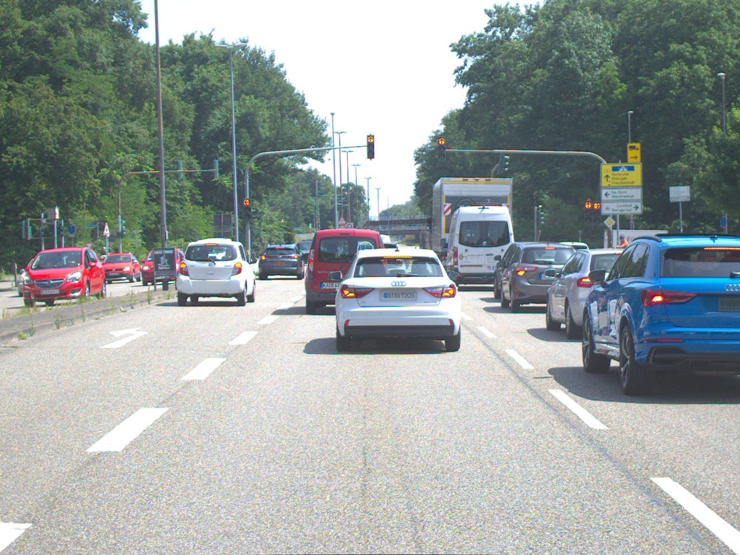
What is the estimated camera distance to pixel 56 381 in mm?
17361

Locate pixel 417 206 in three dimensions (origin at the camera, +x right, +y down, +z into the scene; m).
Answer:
(1.74, -2.56, 57.44)

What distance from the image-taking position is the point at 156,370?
1873 centimetres

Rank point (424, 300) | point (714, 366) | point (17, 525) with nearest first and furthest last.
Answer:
point (17, 525) < point (714, 366) < point (424, 300)

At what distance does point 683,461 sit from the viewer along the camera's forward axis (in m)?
11.1

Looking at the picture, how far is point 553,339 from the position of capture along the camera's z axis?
24938mm

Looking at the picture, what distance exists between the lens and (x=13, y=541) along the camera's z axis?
322 inches

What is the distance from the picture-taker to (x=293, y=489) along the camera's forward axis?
32.3 ft

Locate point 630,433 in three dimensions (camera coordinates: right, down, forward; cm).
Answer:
(210, 125, 1277)

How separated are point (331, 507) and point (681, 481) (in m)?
2.52

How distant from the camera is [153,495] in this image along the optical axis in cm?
964

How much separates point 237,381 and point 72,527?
8707mm

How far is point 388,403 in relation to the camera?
1509cm

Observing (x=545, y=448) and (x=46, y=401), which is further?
(x=46, y=401)

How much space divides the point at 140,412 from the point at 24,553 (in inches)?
252

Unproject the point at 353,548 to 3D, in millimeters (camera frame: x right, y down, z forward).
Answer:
(-86, 1368, 8052)

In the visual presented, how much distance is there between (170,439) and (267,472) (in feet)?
6.93

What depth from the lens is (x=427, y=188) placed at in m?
57.4

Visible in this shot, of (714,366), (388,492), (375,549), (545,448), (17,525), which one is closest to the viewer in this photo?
(375,549)

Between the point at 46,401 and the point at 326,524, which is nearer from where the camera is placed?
the point at 326,524

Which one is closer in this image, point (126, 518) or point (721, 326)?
point (126, 518)

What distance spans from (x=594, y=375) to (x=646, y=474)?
25.2 ft

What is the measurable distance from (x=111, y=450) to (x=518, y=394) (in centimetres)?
549
